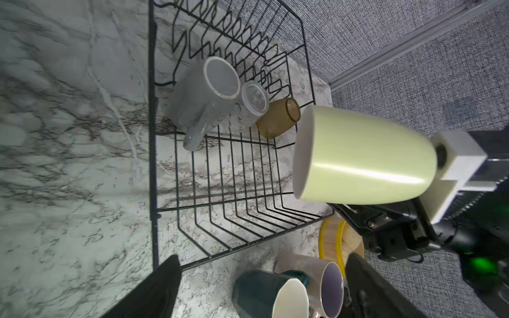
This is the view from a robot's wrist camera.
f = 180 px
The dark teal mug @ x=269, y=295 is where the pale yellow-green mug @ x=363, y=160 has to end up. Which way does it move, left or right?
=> left
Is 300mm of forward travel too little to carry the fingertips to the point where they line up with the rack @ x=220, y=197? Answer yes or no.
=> No
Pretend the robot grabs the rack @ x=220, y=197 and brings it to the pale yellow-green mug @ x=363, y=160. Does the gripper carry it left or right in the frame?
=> right
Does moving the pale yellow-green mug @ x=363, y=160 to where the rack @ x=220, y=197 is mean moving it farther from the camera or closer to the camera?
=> farther
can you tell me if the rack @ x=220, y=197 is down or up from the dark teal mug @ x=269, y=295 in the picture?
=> up
